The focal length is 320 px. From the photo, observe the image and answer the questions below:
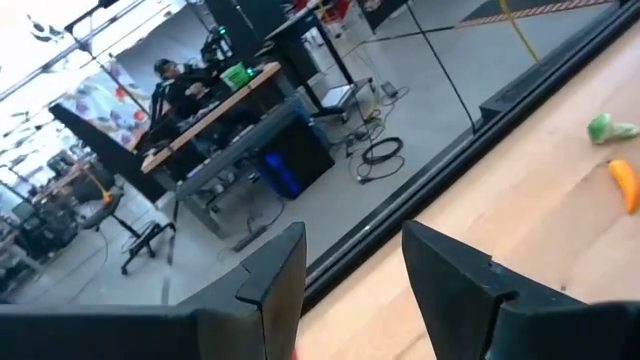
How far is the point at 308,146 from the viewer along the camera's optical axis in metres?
2.418

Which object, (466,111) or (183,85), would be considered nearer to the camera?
(466,111)

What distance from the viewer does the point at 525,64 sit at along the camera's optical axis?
2052 millimetres

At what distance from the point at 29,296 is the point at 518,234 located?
5.263 m

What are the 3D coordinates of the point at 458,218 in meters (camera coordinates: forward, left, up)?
(0.355, -0.149, -0.039)

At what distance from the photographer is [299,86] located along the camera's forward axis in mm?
2989

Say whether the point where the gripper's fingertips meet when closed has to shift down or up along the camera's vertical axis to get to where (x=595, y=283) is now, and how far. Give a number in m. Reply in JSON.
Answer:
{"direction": "down", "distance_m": 0.055}

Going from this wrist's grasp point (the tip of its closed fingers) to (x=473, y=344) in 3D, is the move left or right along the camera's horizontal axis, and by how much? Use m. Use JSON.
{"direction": "right", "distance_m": 0.020}

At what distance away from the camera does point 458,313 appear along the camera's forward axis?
0.228ft

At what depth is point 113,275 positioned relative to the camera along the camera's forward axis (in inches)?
130.08

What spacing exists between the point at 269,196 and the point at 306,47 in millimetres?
1479

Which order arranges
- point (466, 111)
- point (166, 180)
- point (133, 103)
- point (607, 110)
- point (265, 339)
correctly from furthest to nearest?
1. point (133, 103)
2. point (166, 180)
3. point (466, 111)
4. point (607, 110)
5. point (265, 339)

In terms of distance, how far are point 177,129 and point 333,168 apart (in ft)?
4.122

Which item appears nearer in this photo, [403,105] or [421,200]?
[421,200]

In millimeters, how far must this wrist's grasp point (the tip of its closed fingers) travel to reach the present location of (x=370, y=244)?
284

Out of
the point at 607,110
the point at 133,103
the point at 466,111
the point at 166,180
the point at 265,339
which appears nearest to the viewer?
the point at 265,339

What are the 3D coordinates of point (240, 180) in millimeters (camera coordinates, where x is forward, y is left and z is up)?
(2837, 718, 25)

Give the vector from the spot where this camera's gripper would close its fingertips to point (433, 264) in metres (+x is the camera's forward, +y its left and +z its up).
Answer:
(-0.029, -0.018, -0.001)

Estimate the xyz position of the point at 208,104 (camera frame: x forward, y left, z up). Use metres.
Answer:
(2.520, 0.890, 0.615)

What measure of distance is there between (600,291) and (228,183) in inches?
109.38

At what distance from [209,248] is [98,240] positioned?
260.7 cm

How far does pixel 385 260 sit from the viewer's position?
0.369 m

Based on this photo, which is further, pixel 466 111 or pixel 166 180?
pixel 166 180

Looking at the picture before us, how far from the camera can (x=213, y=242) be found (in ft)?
8.741

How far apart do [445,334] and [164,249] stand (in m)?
3.474

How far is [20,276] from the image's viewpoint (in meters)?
3.878

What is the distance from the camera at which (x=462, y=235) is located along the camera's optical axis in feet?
1.103
